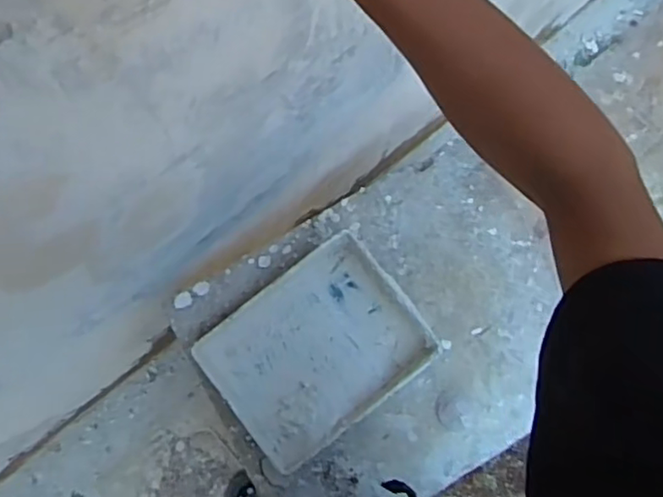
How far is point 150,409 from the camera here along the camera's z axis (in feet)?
5.46

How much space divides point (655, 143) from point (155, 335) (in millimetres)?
1534

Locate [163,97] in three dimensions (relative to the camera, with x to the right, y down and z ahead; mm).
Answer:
(-193, -174, 722)

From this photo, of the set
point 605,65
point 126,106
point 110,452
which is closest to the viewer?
point 126,106

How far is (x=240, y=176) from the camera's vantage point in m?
1.08

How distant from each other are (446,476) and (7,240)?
84.3cm

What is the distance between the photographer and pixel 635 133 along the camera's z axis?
187.0cm

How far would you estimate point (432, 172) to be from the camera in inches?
49.39

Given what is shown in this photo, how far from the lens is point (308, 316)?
1158mm

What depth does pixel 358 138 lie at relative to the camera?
137.7cm

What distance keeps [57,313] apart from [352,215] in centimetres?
55.3

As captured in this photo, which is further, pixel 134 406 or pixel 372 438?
pixel 134 406

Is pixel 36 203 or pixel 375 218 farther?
pixel 375 218

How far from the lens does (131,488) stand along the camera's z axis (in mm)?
1641

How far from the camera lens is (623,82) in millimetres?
1887

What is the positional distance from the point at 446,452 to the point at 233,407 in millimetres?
400

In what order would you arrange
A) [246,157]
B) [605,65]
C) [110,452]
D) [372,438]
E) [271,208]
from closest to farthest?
[246,157], [372,438], [271,208], [110,452], [605,65]

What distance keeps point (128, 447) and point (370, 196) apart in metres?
0.97

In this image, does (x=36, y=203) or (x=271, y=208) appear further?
(x=271, y=208)

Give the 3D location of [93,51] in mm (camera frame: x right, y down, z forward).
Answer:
(-222, -183, 584)

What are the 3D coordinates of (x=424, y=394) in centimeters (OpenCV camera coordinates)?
(17.3, 27.3, 117.3)

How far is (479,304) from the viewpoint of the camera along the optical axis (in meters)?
1.21

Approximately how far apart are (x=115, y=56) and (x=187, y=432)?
1.26 meters
